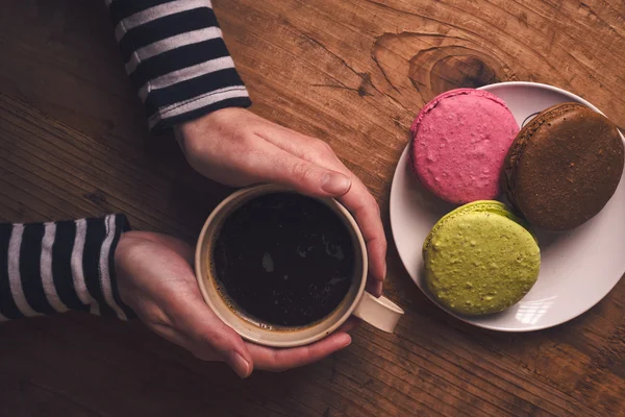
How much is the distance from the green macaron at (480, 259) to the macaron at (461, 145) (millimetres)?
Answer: 57 millimetres
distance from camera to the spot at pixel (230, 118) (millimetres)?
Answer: 360 millimetres
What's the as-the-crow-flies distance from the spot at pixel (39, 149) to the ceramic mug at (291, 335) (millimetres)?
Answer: 167 millimetres
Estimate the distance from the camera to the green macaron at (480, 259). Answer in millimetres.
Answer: 374 millimetres
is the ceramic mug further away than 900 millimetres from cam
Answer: nope
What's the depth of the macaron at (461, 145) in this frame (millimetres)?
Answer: 372 millimetres
